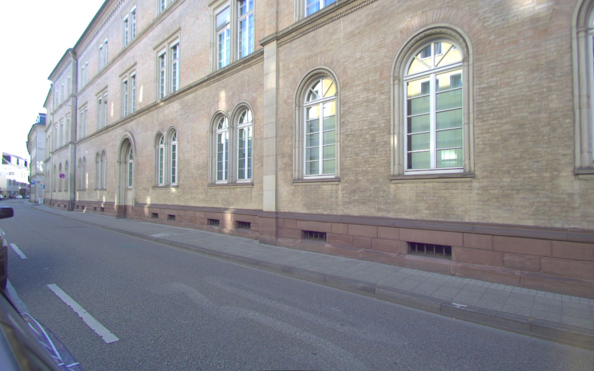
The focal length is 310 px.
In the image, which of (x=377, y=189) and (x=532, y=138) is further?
(x=377, y=189)

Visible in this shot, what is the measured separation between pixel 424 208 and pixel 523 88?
98.4 inches

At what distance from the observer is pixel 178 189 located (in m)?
13.7

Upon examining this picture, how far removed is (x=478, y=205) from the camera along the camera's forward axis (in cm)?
533

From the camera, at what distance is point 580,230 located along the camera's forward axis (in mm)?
4433

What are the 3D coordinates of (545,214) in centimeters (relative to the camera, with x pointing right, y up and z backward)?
(388, -45, -473)

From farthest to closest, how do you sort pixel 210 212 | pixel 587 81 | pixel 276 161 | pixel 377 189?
pixel 210 212 > pixel 276 161 > pixel 377 189 > pixel 587 81

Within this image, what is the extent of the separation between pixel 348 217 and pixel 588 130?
4.29 m

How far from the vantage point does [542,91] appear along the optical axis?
15.8ft

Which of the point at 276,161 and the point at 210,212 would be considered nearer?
the point at 276,161

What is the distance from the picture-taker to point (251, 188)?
10.2m

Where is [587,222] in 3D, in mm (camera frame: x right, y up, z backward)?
(4219, -533, -4405)

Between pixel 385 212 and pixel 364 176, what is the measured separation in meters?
0.90

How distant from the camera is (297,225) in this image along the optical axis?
8.19m

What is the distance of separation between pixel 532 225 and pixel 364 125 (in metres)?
3.56

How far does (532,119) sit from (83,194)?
29.4m

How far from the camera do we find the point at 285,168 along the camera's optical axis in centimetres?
863

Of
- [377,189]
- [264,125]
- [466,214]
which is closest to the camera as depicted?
[466,214]

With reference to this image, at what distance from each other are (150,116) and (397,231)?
14.5 m

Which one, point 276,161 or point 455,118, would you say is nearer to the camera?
point 455,118

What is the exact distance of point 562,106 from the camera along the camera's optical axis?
15.2 ft

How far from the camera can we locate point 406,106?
21.3 ft

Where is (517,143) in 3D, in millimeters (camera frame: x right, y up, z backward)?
(3630, 642, -4987)
